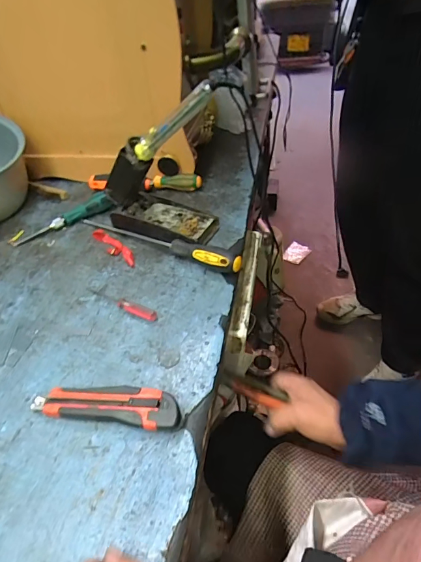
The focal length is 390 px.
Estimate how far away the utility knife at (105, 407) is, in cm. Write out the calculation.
Edges: (32, 400), (181, 420)
Actual span parallel to the image plane ≈ 15.4 cm
Span in the image = √((181 - 32)² + (420 - 400)²) = 150 px
Depth = focal length · actual span / span in the image = 390 · 15.4 / 150 = 40.0 cm
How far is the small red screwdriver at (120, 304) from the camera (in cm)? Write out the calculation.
Edges: (89, 291), (158, 316)
Actual span parallel to the image plane ≈ 9.5 cm
Span in the image = √((158 - 89)² + (316 - 291)²) = 73 px
Depth = focal length · actual span / span in the image = 390 · 9.5 / 73 = 50.8 cm
